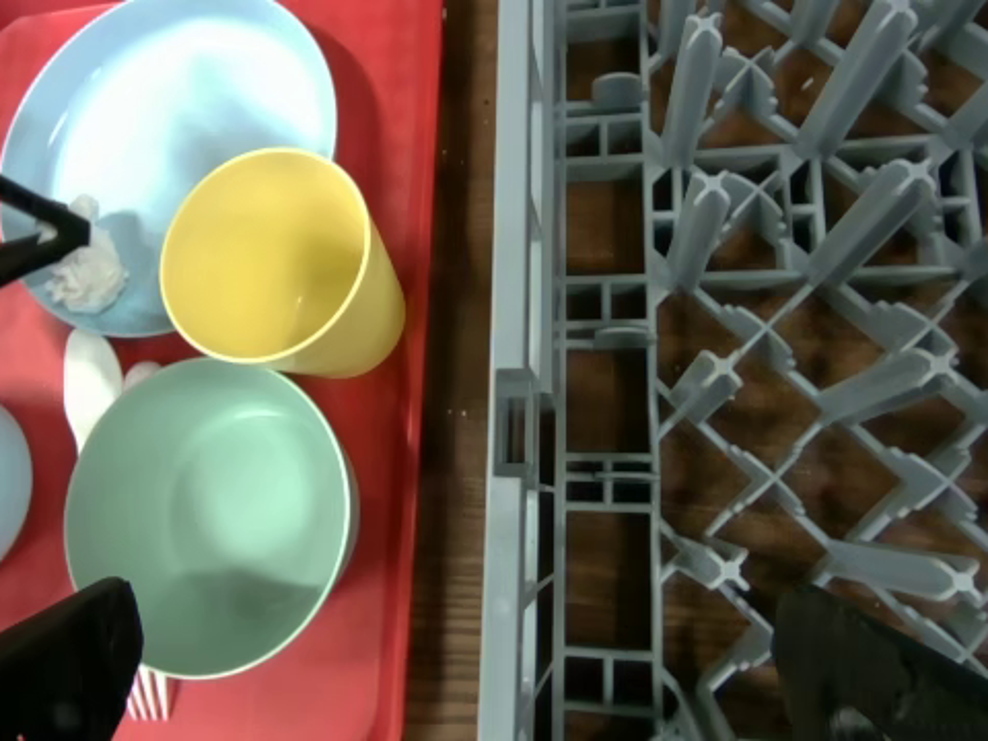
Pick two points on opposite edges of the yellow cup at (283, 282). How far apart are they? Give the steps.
Real size: about 7.7 cm
Opposite edges: (283, 149), (283, 371)
Apparent size = 371 - 149 = 222 px
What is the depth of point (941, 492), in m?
0.220
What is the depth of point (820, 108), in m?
0.240
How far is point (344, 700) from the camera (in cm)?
27.3
